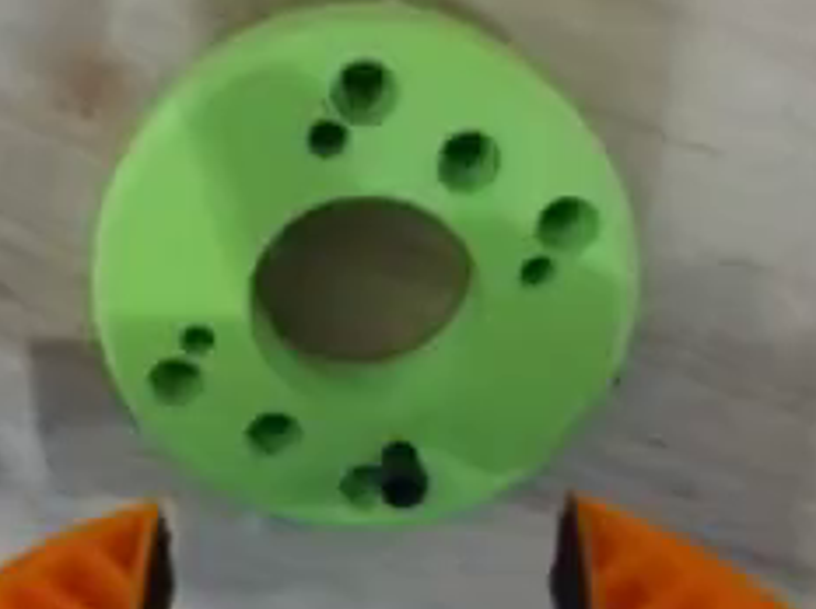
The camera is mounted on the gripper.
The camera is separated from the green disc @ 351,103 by 19.2 centimetres.
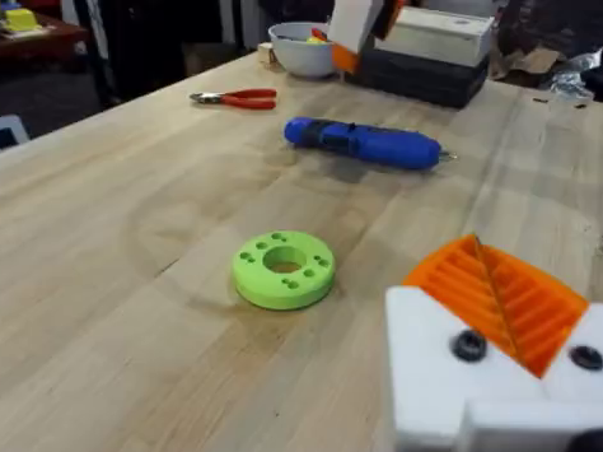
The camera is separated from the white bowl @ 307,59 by 79.5 centimetres.
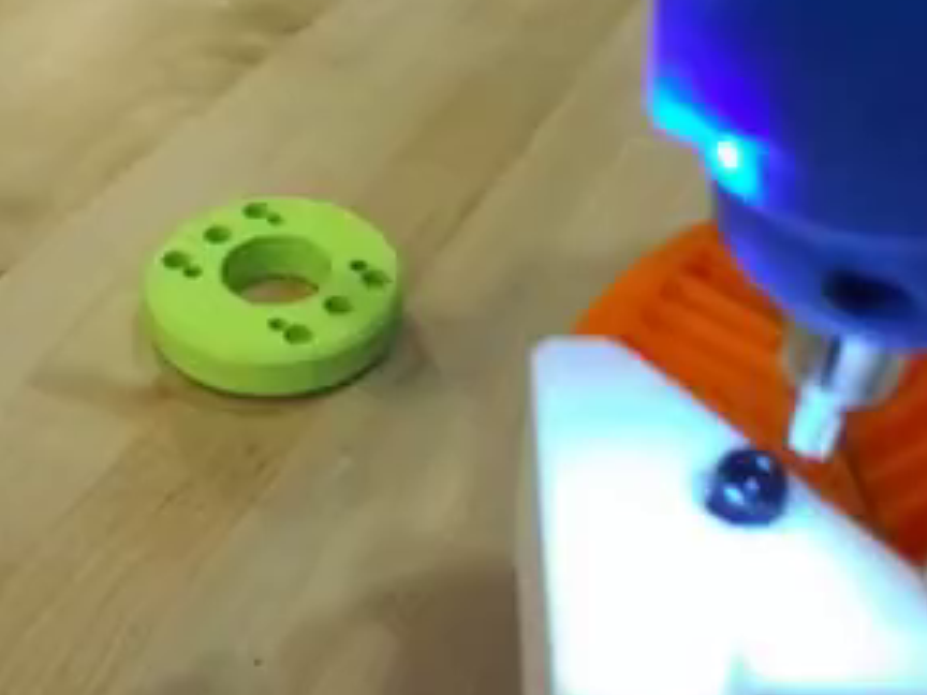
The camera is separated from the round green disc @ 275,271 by 41.9 centimetres.
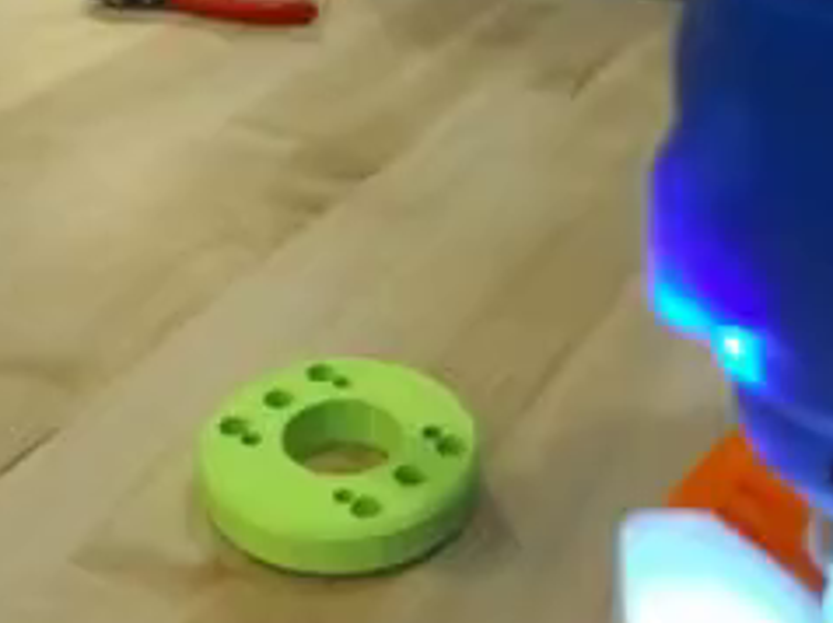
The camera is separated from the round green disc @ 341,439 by 41.9 centimetres.
